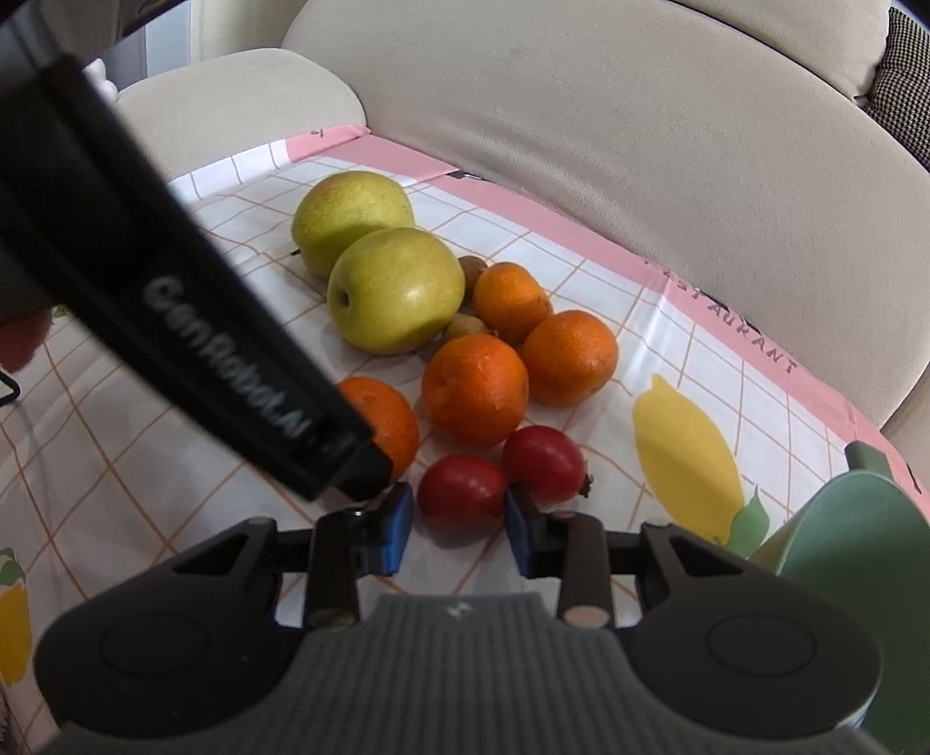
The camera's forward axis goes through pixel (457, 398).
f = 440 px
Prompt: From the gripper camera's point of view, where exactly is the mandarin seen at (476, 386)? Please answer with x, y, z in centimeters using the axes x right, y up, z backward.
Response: (0.7, 0.1, -16.8)

